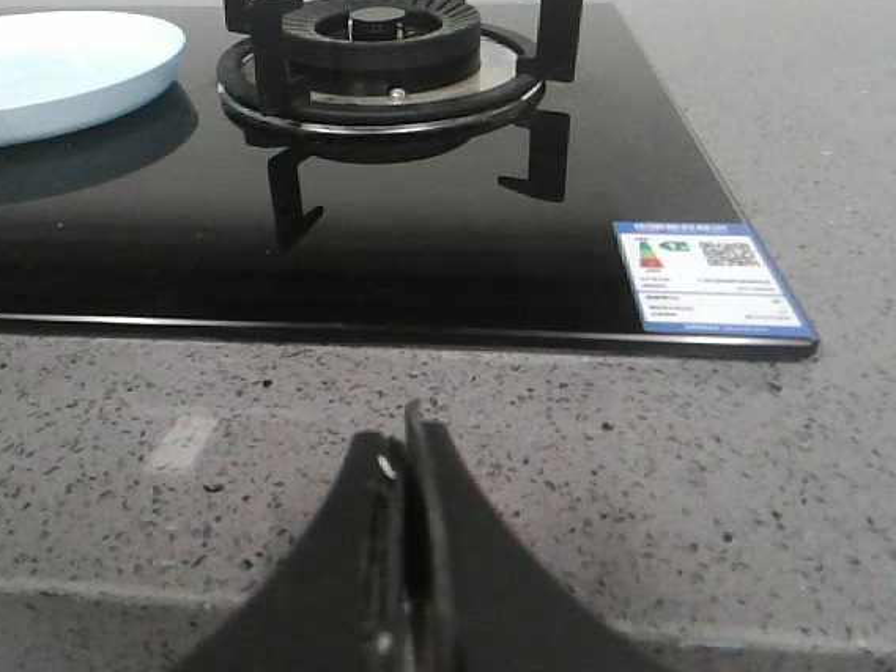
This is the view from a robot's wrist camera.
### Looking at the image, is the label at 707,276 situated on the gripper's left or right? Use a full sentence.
From the hand's current position, the label at 707,276 is to the right.

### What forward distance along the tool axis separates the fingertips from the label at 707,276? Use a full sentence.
The label at 707,276 lies ahead of the gripper tips, along the gripper axis, by 13.0 cm.

